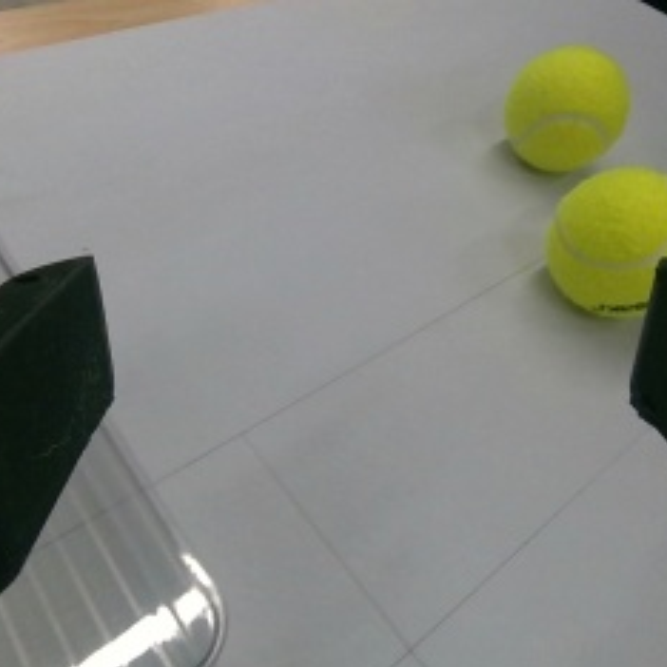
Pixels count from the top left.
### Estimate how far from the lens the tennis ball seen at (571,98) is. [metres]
0.318m

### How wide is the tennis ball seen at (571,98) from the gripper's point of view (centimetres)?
6.3cm

